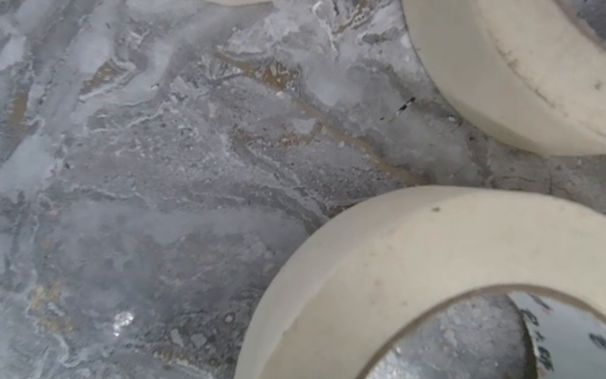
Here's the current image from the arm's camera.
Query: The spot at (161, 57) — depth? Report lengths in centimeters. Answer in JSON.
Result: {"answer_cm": 12.1}
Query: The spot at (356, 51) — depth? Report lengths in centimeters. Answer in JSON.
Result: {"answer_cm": 12.6}
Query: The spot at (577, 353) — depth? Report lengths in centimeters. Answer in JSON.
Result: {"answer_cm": 10.8}
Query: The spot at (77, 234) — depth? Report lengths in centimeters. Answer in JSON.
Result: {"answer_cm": 12.1}
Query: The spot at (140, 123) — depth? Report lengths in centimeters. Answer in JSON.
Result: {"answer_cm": 12.1}
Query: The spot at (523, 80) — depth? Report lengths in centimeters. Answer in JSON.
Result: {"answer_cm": 9.5}
